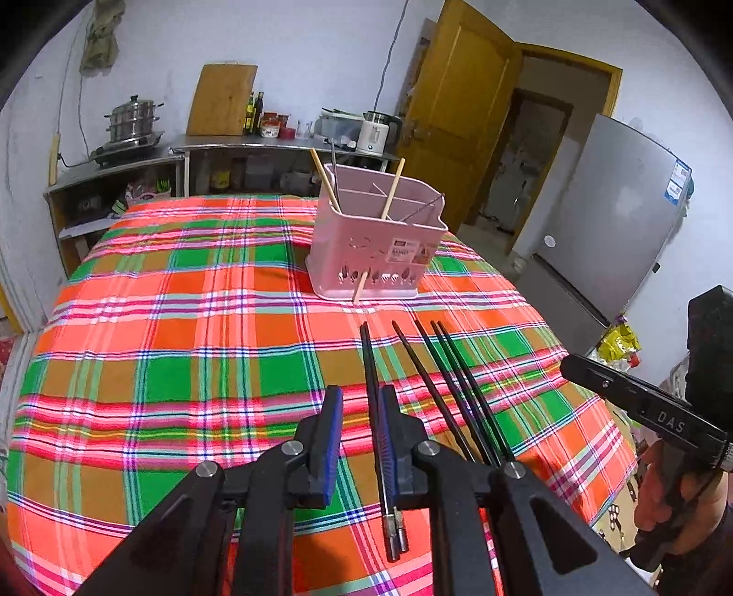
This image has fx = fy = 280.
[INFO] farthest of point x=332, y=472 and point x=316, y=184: point x=316, y=184
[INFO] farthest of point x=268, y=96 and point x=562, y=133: point x=562, y=133
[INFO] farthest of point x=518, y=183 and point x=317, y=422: point x=518, y=183
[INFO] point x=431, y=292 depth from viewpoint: 16.1 inches
